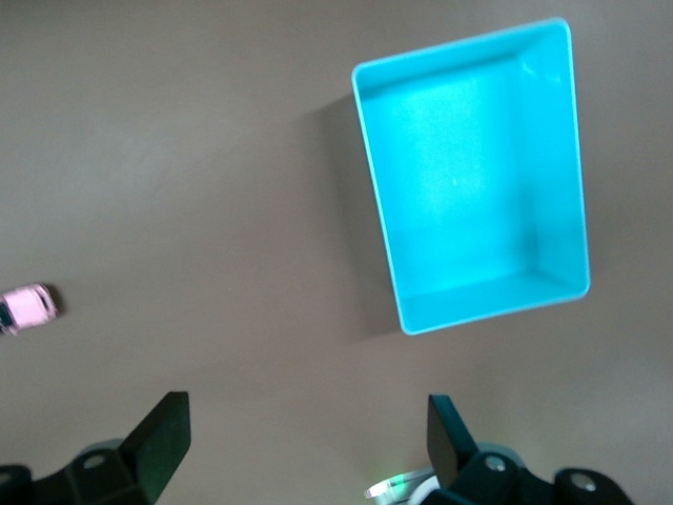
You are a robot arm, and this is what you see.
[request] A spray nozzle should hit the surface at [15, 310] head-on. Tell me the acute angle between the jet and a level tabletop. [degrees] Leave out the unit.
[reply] 87
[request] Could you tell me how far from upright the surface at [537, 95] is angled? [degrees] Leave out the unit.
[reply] 2
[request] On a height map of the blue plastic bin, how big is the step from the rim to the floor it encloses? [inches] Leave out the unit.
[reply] 4
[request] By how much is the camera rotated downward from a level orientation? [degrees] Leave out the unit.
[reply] 77
